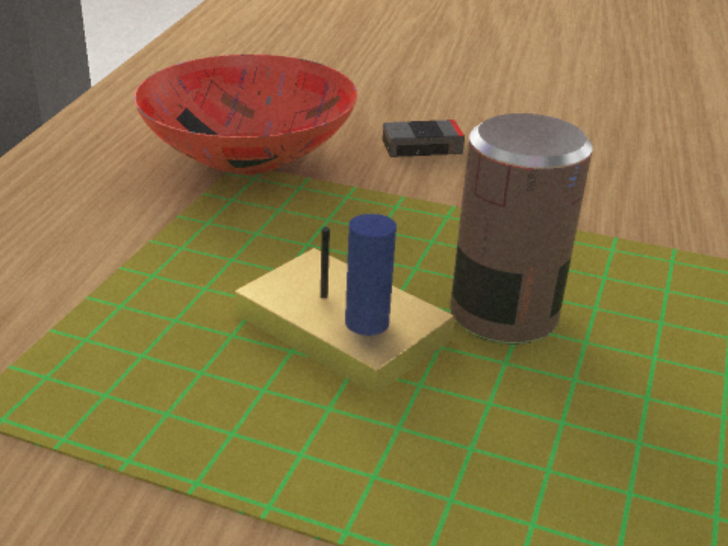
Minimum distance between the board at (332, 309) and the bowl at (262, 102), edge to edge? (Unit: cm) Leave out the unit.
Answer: 10
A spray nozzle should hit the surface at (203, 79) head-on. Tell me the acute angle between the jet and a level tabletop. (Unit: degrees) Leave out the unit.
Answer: 35
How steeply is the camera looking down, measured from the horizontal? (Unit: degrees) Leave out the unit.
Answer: 32
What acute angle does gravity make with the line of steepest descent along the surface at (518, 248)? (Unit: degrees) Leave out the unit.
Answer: 0
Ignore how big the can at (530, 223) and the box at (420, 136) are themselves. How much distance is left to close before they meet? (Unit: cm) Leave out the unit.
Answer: 21
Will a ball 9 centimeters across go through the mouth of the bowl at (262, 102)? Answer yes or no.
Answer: Yes.
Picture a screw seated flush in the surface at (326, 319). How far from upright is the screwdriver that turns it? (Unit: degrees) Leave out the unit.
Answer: 0
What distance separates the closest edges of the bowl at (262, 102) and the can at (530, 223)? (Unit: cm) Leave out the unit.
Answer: 16
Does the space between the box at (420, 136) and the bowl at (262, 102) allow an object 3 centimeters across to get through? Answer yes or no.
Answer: Yes.
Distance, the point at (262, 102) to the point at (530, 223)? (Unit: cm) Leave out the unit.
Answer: 37
